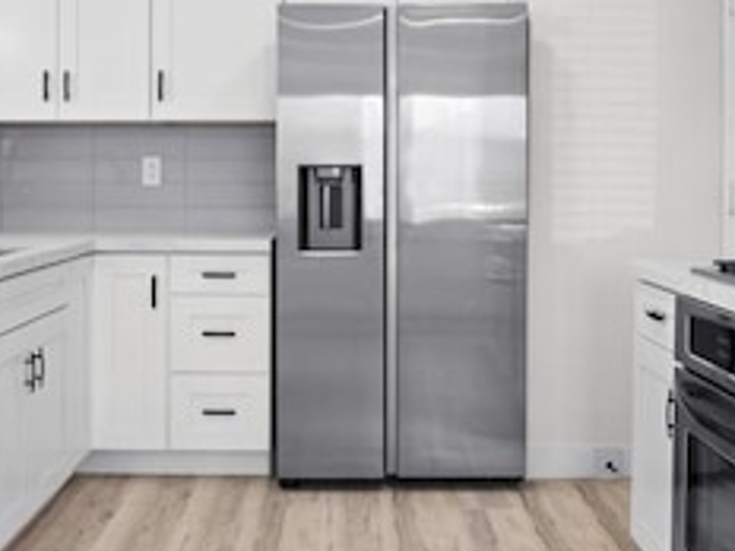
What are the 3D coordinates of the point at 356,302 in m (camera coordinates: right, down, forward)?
(-0.04, 0.09, 3.70)

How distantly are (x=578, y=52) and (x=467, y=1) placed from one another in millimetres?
487

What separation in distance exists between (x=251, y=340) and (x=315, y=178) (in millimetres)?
676

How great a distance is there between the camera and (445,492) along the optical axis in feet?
12.4

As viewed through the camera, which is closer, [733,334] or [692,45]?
[733,334]

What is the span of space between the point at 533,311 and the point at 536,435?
0.48m

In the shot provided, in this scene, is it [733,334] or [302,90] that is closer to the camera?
[733,334]

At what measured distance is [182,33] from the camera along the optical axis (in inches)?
156

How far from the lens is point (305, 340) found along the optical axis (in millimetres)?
3731

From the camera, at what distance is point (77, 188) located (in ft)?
14.3

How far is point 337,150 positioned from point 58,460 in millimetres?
1464

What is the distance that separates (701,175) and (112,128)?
251cm

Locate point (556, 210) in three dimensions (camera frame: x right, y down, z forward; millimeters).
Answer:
(738, -264, 3818)

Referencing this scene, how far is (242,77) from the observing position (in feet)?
13.1

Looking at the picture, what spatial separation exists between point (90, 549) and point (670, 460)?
5.90 feet

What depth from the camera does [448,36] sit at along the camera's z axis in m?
3.56

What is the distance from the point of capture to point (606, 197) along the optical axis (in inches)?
150

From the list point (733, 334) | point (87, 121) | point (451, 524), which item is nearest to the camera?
point (733, 334)

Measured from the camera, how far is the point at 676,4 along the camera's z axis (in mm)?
3723

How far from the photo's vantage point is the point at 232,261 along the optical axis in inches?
150

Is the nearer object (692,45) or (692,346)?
(692,346)

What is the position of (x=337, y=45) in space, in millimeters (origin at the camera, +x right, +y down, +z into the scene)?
(-112, -866, 3600)

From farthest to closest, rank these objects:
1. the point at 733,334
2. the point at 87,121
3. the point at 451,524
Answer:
1. the point at 87,121
2. the point at 451,524
3. the point at 733,334
